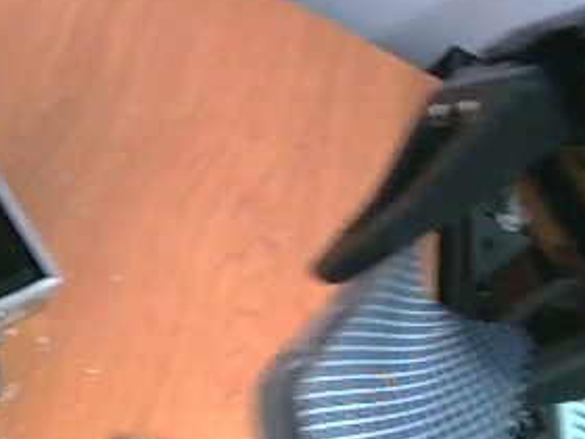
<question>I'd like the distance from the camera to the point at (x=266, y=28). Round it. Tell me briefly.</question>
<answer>Looks like 28 in.</answer>
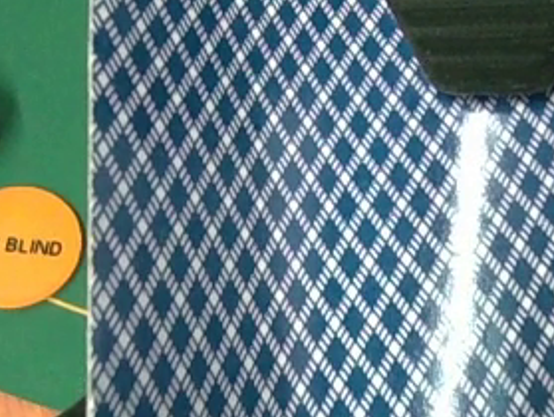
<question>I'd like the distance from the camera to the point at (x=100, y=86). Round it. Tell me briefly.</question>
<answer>Looks like 3 in.</answer>
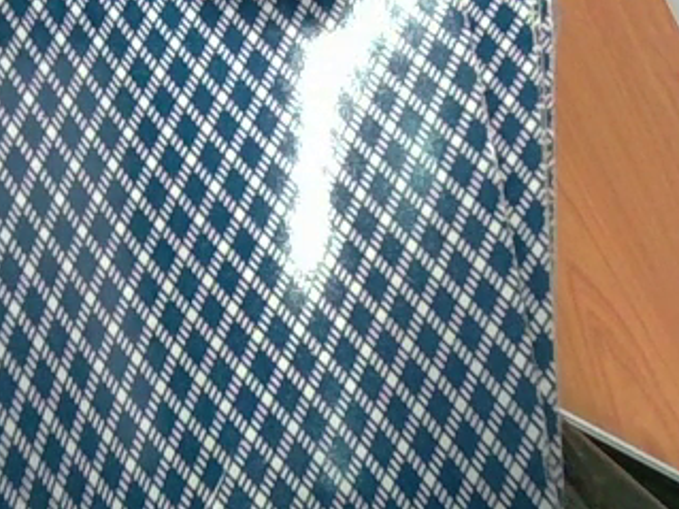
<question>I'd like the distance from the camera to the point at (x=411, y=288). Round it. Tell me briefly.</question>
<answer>Looks like 3 in.</answer>
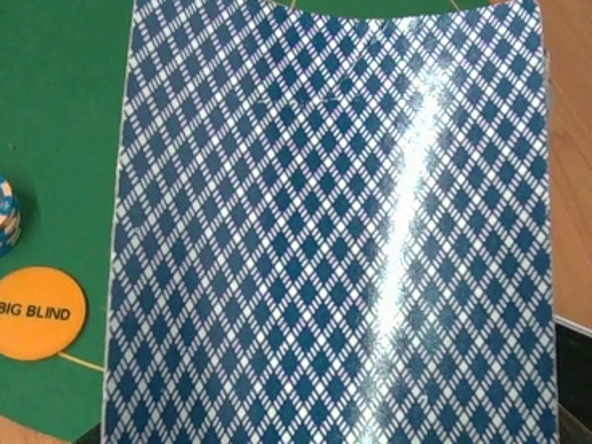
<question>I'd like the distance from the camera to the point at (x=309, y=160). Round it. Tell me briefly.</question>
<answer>Looks like 3 in.</answer>
